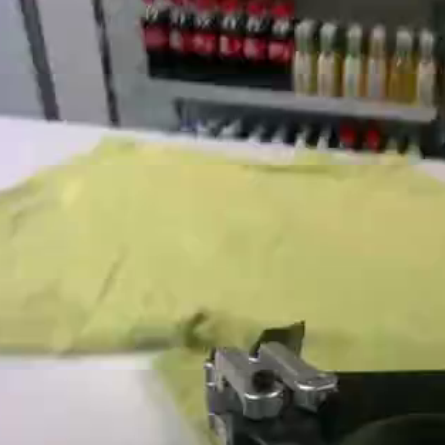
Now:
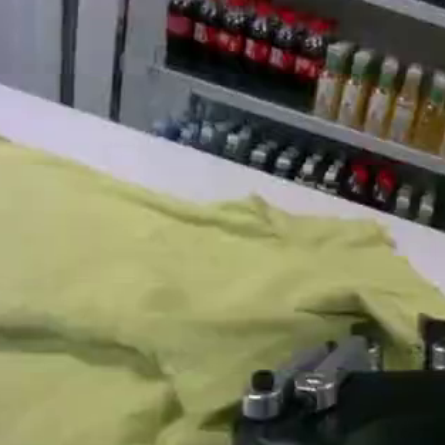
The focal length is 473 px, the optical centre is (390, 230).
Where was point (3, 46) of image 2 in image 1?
out of view
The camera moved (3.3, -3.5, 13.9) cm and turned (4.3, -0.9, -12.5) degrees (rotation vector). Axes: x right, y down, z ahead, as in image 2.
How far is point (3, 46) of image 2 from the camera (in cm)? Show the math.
Match in image 1: out of view, so can't triangulate
Estimated depth ≈ 188.5 cm
